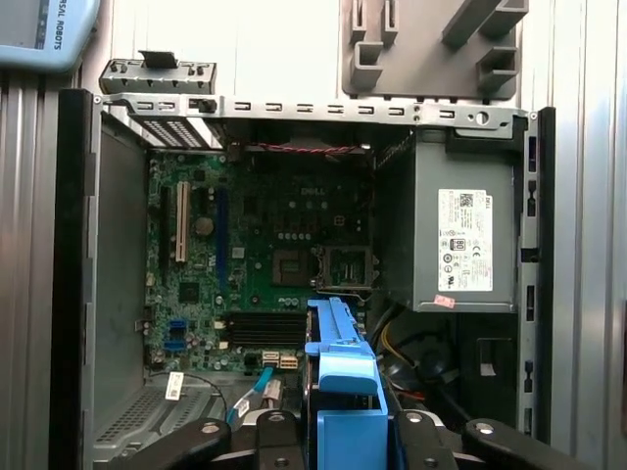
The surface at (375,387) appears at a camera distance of 120 mm.
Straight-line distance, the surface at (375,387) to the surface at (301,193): 328 mm.
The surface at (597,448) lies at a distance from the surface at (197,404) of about 472 mm.
